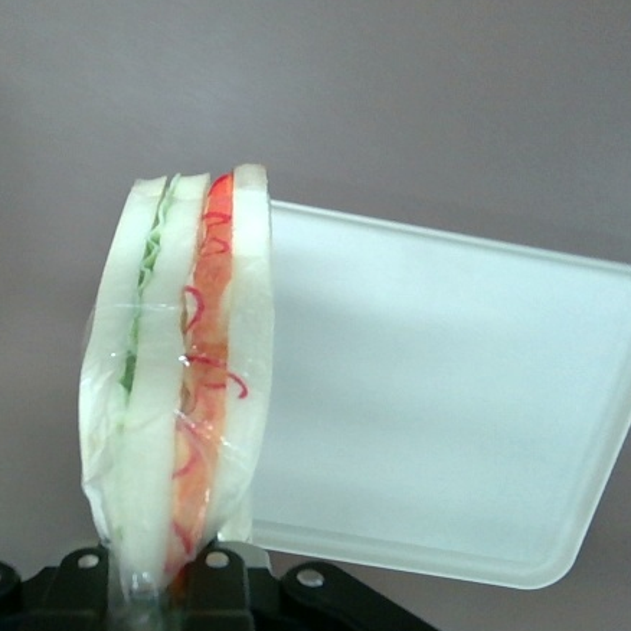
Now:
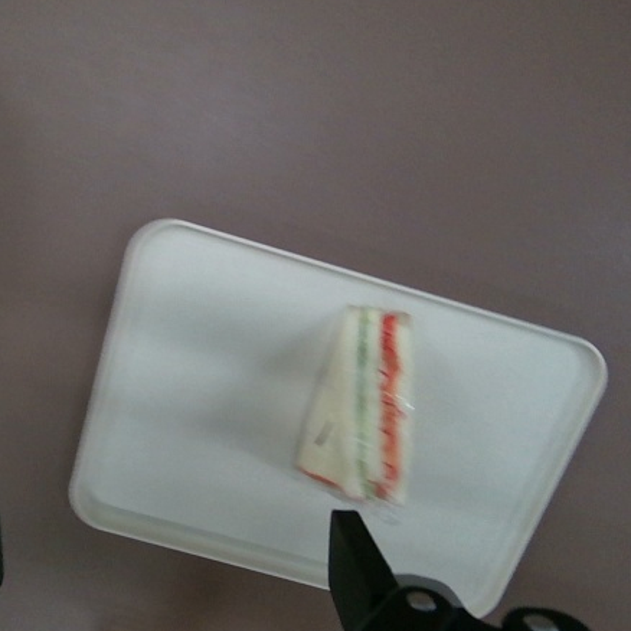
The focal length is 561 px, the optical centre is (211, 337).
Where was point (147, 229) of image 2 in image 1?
hidden
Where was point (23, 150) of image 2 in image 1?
[15, 129]
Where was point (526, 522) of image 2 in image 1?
[596, 474]
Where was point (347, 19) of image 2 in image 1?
out of view
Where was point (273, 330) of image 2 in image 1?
[304, 296]
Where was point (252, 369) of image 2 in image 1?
[286, 340]
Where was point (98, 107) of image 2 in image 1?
[91, 72]
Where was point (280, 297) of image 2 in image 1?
[309, 259]
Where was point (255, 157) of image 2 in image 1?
[268, 108]
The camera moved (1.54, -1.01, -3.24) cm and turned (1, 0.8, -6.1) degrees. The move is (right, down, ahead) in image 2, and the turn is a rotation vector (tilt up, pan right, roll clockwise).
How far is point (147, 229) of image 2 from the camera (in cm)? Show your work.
Match in image 1: hidden, so can't triangulate
Depth ≈ 41.6 cm
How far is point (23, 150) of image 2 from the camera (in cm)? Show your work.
Match in image 1: (15, 129)
Lens distortion: small
Without the rotation = (15, 129) rotated by (-1, -0.8, 6.1) degrees = (30, 119)
Disparity in y = 119 - 150 = -31 px
Pixels from centre = 119 - 337 = -218 px
Depth = (focal length × move down - pixels from centre × move ahead) / disparity = (561 × (-1.01) - (-218) × (-3.24)) / (-31) = (-566.61 - 706.32) / (-31) = -1272.93 / (-31) = 41.1 cm
